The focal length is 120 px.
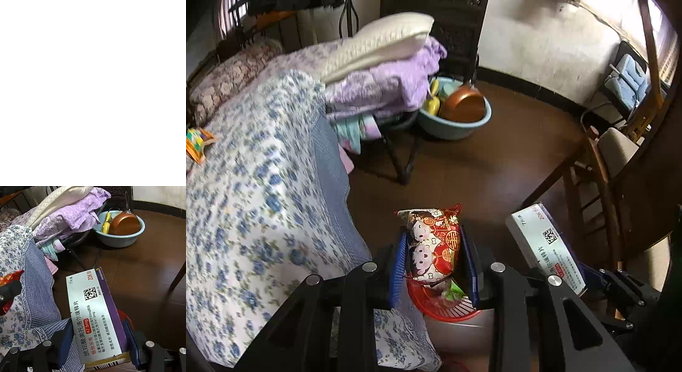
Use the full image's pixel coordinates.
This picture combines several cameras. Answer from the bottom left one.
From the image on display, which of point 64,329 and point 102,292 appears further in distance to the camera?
point 102,292

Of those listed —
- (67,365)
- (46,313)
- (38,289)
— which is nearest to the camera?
(67,365)

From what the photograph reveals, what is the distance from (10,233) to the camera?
37.6cm

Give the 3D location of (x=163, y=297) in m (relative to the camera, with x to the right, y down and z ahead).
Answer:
(0.398, 0.098, 0.578)

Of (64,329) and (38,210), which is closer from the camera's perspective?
(64,329)

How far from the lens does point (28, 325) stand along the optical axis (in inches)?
10.32

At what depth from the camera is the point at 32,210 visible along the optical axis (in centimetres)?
103.8

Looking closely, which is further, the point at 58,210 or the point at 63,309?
the point at 63,309

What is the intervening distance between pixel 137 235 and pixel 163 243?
0.289 m

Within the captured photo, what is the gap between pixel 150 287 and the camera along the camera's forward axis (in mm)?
628

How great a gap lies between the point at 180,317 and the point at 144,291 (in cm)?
26.6

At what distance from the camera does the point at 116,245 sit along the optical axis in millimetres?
794

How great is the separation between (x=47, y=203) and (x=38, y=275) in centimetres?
33.7

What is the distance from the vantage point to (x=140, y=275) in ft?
2.243

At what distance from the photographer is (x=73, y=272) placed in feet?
2.673

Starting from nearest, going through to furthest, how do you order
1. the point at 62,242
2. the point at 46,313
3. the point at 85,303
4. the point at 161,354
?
the point at 161,354 → the point at 85,303 → the point at 46,313 → the point at 62,242

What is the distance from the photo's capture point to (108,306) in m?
0.106

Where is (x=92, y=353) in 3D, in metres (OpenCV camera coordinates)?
(-0.001, 0.061, 0.082)

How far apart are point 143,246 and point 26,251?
775mm

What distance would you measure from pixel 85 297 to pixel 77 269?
2.347 feet

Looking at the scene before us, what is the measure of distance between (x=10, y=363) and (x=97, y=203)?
758 millimetres

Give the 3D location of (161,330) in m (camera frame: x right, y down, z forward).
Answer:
(0.352, 0.257, 0.488)

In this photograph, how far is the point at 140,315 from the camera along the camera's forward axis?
1.836ft
